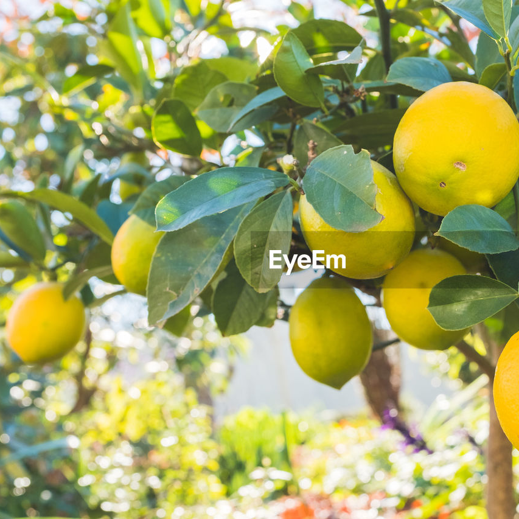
measured depth of the green leaf at column 215, row 194:
0.374 m.
